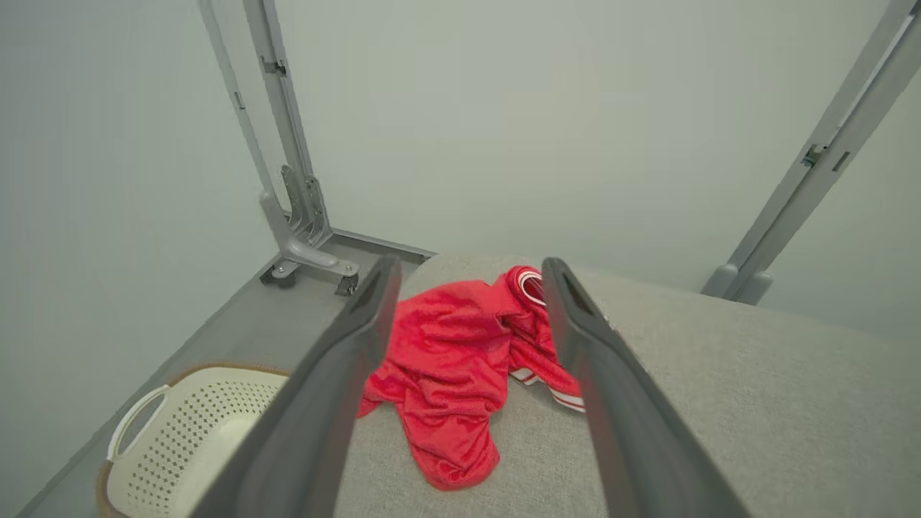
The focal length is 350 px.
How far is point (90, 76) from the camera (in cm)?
45.4
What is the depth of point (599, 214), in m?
0.725
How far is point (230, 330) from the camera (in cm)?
82.1
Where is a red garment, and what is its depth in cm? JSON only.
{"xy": [471, 328], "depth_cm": 33.0}
